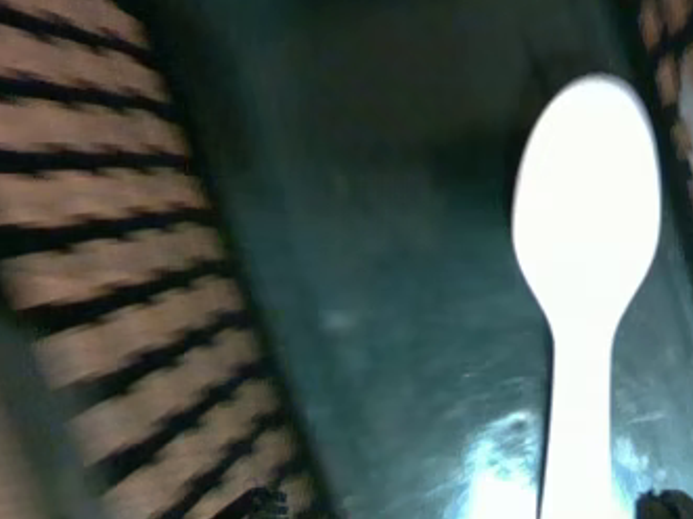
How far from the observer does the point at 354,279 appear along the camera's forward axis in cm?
16.8

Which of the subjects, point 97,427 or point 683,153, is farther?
point 683,153

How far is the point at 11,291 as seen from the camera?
10.3 cm

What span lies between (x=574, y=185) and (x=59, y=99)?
0.103 meters

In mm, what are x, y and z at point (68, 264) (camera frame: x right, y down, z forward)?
(-43, 1, 115)

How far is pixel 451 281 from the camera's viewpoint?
0.165 meters

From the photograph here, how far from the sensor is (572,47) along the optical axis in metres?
0.153

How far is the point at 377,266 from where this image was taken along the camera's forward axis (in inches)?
6.57

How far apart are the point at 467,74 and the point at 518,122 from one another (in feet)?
0.053

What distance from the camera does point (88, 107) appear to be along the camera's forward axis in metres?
0.131

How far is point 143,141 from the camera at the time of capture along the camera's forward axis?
0.472ft

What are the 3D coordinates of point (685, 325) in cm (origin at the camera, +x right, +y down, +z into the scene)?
(8.3, 1.6, 15.5)

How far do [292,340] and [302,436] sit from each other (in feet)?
0.077

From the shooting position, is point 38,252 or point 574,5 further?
point 574,5

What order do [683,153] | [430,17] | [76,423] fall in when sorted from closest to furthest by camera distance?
[76,423], [683,153], [430,17]

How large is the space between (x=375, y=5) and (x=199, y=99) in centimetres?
4.7

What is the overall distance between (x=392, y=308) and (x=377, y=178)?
1.25 inches

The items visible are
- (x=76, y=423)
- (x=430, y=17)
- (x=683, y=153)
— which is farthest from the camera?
(x=430, y=17)

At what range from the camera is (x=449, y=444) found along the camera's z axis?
0.169 meters

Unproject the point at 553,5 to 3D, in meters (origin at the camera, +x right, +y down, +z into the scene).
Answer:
(0.048, -0.059, 0.153)

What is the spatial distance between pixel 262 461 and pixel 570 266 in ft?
0.265

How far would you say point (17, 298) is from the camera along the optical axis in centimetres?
10.4
